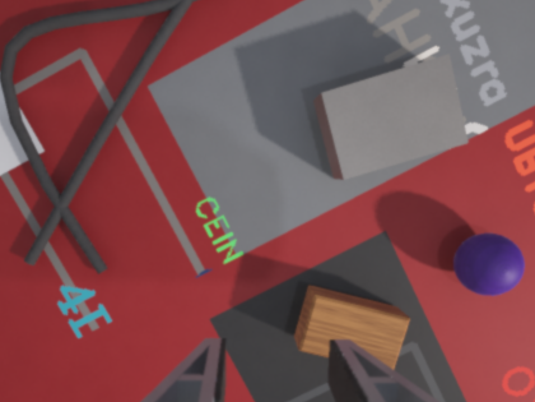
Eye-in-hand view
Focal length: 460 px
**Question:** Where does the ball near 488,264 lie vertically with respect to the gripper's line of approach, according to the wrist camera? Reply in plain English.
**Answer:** Nudge it 1.4 cm up.

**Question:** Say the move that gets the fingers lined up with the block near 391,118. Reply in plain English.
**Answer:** Go 4.8 cm right and 7.0 cm up.

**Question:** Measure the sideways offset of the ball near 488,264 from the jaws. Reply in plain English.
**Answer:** Just about 8.7 cm right.

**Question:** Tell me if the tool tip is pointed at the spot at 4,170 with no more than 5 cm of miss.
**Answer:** No

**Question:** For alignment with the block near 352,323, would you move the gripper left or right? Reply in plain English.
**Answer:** Looks like right.

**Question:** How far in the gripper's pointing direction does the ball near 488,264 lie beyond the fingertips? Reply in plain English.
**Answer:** 6.1 cm along the approach axis.

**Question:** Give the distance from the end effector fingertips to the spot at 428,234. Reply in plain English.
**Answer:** Something like 11.5 cm.

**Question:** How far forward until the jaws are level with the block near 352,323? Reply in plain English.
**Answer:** Still 6.7 cm.

